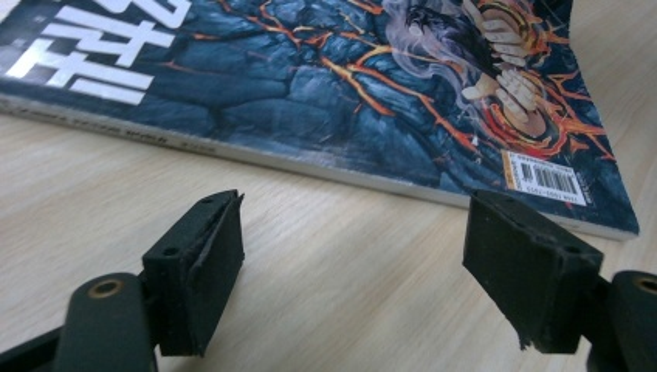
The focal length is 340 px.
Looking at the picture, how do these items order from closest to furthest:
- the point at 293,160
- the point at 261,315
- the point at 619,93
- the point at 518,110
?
the point at 261,315
the point at 293,160
the point at 518,110
the point at 619,93

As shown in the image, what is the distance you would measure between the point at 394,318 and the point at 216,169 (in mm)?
80

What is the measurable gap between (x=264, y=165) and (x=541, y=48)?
186 millimetres

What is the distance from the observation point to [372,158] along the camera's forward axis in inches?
5.06

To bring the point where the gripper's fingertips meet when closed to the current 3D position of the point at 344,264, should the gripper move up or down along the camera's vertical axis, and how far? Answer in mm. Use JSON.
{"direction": "down", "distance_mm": 20}

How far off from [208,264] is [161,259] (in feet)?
0.036

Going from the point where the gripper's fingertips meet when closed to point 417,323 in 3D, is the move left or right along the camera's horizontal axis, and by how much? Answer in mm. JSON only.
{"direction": "right", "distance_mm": 19}

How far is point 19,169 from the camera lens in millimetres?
103

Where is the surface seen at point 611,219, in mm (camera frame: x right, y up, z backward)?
(124, -15, -145)

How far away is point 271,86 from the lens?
0.441ft

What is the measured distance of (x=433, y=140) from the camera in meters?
0.141

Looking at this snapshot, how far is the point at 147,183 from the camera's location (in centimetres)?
11.1

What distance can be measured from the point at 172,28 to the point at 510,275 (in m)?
0.147

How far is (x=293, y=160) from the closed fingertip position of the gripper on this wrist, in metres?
0.029

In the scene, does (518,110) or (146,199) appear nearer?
(146,199)

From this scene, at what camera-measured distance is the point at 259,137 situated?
0.400 feet

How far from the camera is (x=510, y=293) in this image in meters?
0.068

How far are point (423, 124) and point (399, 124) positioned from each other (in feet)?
0.039

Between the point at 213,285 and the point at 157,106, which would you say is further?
the point at 157,106

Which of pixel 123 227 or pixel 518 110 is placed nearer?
pixel 123 227

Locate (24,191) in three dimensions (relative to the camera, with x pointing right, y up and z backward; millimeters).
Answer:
(-92, -2, -101)

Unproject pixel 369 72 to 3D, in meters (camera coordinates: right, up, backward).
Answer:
(0.019, 0.051, -0.151)

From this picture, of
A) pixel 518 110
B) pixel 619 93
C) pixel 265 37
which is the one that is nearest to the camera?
pixel 265 37

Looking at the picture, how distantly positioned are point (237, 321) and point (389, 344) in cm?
4.8

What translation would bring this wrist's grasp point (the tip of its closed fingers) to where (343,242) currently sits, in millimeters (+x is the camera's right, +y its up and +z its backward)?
(-5, -13, -6)

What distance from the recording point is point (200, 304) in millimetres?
66

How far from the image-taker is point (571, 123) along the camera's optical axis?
17.1cm
